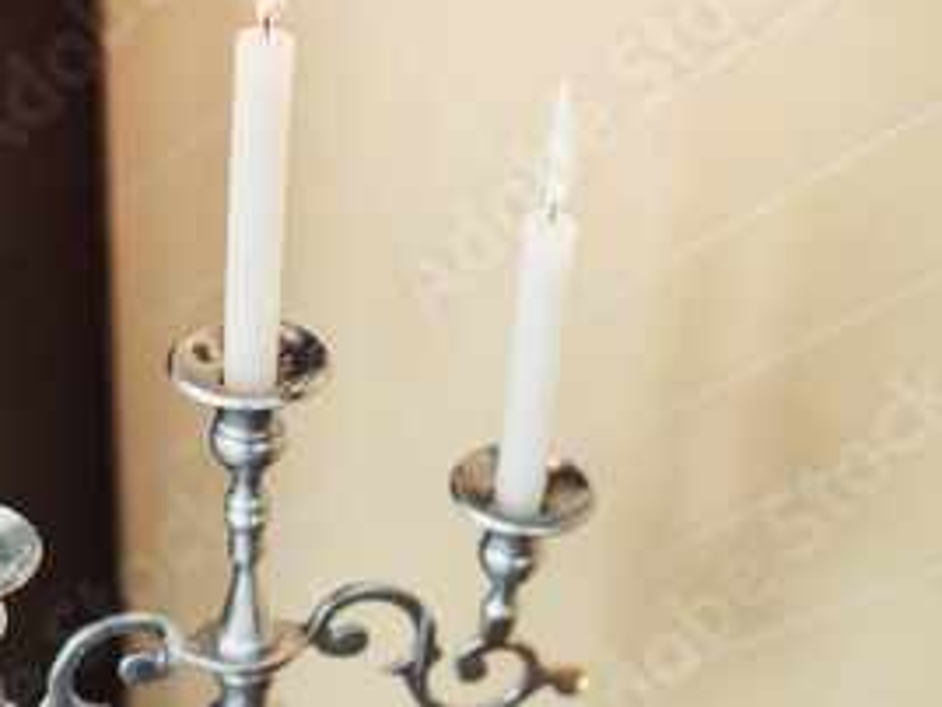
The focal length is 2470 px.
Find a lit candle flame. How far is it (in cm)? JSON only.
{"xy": [558, 152], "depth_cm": 87.2}
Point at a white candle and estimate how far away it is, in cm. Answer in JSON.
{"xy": [257, 183], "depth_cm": 83.3}
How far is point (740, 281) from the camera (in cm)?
102.4
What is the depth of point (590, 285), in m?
1.051
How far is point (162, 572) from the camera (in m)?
1.233
